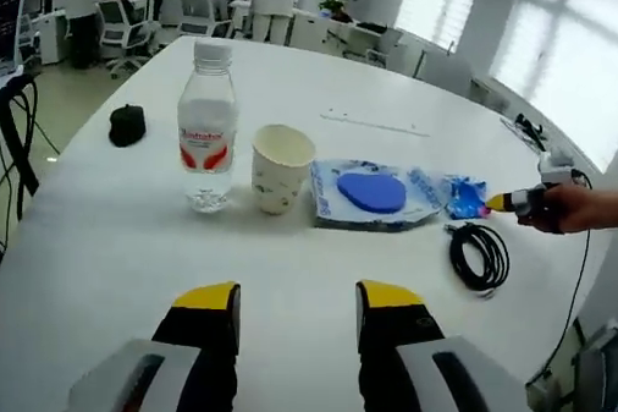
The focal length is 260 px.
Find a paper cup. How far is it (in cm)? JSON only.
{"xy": [282, 168], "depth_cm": 24.0}
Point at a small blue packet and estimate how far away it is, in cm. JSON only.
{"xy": [464, 197], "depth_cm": 40.0}
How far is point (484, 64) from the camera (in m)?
2.319
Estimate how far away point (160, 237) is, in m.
0.232
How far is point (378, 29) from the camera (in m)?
3.202
